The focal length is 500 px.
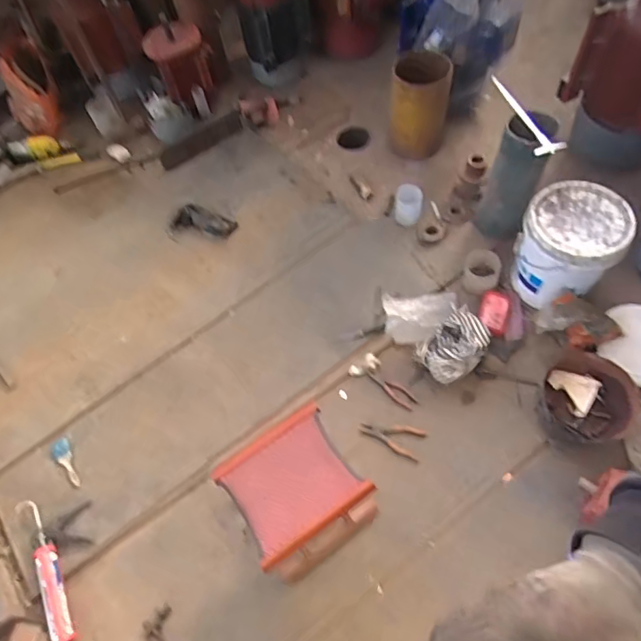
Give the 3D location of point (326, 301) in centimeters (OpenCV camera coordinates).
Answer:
(2.0, -6.6, 171.2)

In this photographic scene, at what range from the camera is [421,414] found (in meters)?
1.49

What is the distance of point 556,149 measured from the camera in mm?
1492

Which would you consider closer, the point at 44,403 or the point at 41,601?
the point at 41,601

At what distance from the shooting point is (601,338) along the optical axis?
4.911 ft

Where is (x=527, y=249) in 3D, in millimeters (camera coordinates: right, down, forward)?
(606, -208, 1466)

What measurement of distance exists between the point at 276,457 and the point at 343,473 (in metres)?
0.16

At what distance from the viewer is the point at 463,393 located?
4.968 feet

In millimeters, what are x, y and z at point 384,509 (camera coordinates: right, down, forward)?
(172, 507, 1348)

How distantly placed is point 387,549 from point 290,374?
23.61 inches

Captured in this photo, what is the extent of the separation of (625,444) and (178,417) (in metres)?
1.27

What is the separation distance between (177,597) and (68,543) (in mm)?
344

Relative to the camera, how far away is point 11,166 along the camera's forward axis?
2.12m

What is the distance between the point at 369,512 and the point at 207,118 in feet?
5.74

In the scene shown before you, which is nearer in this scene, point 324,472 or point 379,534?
point 324,472

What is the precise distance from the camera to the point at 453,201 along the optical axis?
76.25 inches

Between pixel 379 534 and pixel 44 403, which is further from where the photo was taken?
pixel 44 403

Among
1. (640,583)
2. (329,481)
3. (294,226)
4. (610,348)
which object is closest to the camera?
(640,583)

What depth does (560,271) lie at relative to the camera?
1476 millimetres

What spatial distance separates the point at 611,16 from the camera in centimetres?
173.6

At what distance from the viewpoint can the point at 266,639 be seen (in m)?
1.25

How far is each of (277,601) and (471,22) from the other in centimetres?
184.7

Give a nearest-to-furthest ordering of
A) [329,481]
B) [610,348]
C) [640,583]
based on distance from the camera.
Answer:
[640,583] < [329,481] < [610,348]
